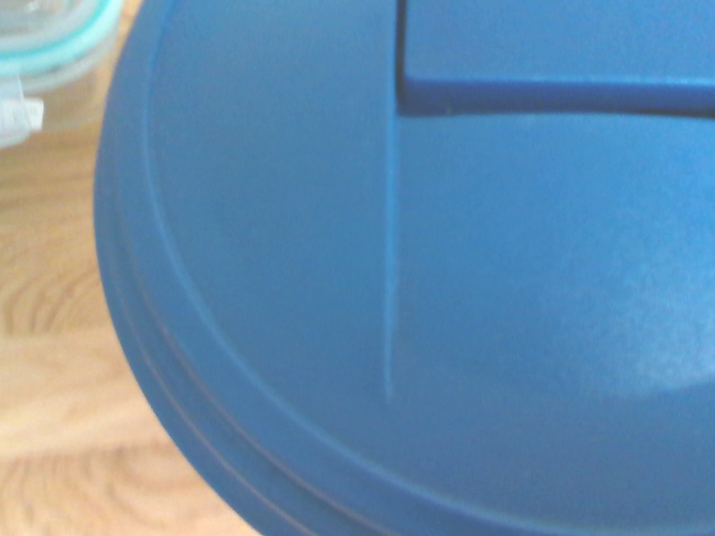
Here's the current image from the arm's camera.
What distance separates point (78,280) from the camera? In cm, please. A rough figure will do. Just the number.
33
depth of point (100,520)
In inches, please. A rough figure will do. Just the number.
12
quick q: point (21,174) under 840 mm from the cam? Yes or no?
Yes
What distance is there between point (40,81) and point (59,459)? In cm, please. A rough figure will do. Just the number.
15
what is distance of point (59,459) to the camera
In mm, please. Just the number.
301
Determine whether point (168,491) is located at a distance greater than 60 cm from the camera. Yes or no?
No
